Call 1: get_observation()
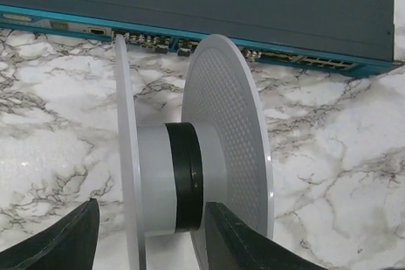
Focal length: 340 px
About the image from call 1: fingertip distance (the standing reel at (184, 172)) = 6.7 cm
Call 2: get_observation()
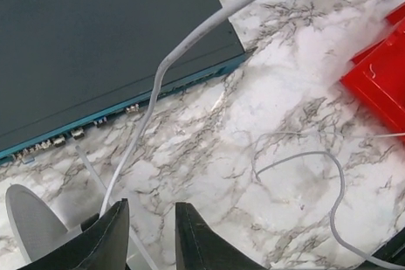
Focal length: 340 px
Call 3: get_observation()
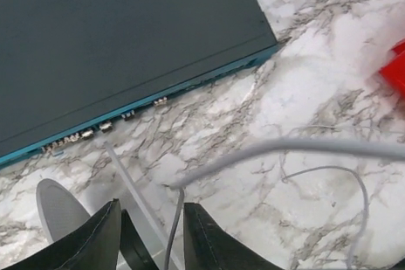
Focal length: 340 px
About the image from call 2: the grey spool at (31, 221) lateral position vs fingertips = left 10.0 cm
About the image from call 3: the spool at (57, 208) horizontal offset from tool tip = left 8.3 cm
